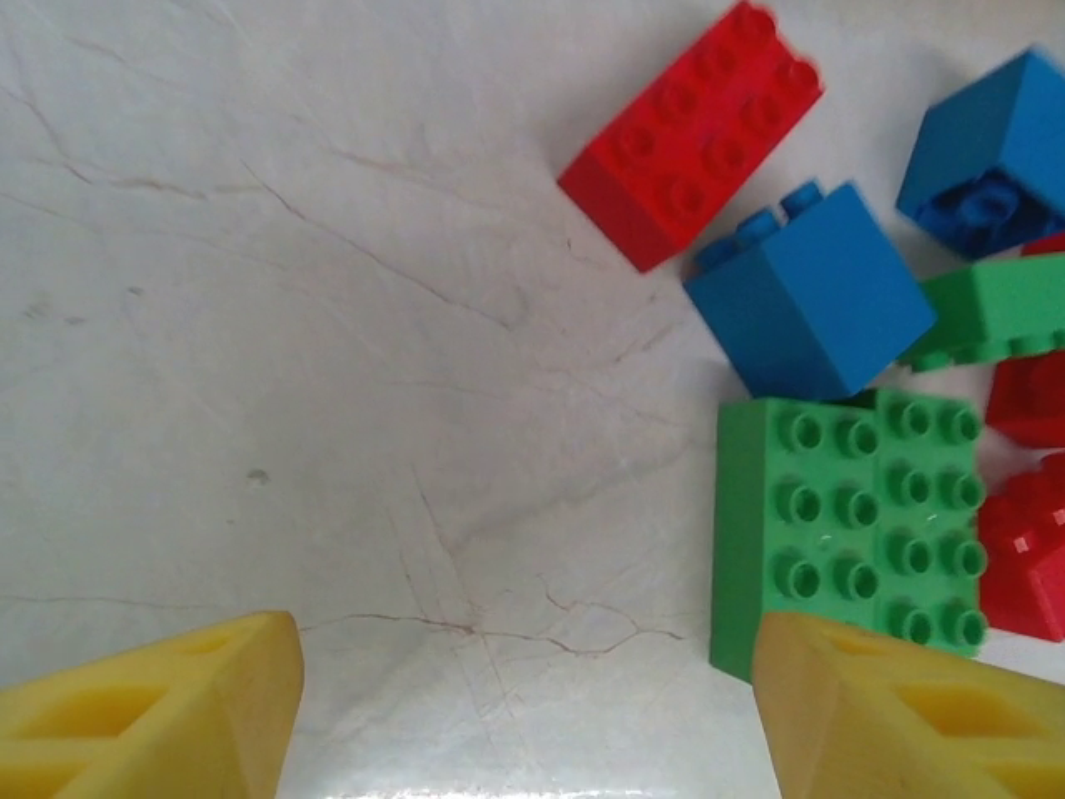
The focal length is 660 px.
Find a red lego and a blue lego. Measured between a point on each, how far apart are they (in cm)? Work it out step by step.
Red lego: pixel (653, 178), depth ≈ 14.3 cm
Blue lego: pixel (811, 303), depth ≈ 13.8 cm
Offset in the image plane ≈ 4.3 cm
Depth offset = 14.3 − 13.8 = 0.5 cm
Total distance = √(offset in the image plane² + depth offset²) = √(4.3² + 0.5²) = 4.3 cm
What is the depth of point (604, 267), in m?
0.159
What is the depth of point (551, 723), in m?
0.143
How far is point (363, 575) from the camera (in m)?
0.135
